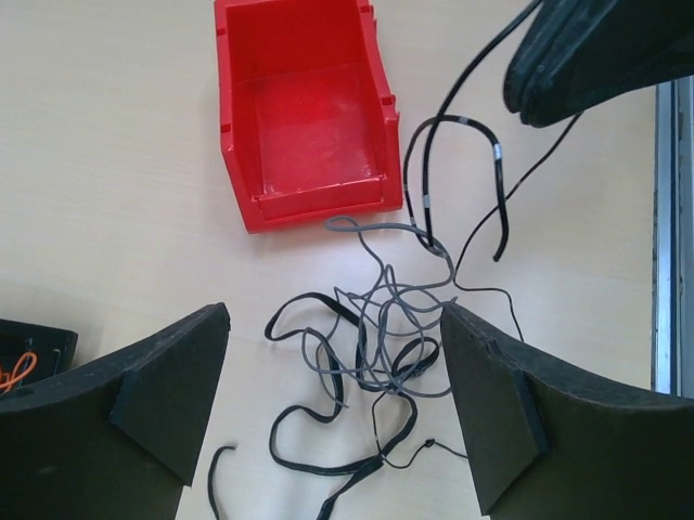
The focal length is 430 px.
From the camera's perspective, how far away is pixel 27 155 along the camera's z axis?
1.253ft

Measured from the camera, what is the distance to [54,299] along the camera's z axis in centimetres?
33.4

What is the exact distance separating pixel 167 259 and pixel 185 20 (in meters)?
0.26

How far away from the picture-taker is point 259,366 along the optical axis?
311 millimetres

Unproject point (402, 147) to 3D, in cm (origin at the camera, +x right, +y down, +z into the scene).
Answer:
(4.6, -10.3, 36.9)

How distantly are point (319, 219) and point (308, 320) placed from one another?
0.08 m

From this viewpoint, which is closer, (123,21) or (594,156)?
(594,156)

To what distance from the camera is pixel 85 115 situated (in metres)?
0.40

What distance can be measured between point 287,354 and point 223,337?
0.17 metres

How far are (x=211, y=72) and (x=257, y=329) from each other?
0.847ft

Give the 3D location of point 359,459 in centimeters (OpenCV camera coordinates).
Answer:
(0.6, 13.2, 28.8)

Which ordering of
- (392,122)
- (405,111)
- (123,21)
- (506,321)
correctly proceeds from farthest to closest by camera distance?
(123,21)
(405,111)
(506,321)
(392,122)

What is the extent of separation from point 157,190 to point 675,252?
0.43 meters

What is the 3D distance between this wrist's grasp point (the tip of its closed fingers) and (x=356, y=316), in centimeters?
17.2

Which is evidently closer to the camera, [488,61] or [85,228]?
[85,228]

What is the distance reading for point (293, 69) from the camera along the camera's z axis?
390 millimetres

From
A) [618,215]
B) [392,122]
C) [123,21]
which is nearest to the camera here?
[392,122]

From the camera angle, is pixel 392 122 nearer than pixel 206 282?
Yes

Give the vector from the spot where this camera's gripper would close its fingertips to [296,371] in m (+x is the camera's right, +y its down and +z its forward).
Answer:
(-0.033, 0.060, 0.160)

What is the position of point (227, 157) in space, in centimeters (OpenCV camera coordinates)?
(-8.3, -7.3, 28.5)

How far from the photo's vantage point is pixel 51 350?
0.28 metres

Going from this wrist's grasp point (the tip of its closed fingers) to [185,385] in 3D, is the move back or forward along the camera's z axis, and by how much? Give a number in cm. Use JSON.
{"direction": "back", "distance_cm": 3.4}

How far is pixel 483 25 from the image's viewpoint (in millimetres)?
411

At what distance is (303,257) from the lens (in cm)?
33.9

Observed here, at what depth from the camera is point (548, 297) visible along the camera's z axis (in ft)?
1.05

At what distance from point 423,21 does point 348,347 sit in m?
0.33

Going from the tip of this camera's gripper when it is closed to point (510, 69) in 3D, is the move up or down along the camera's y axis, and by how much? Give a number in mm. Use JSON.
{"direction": "up", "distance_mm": 61}
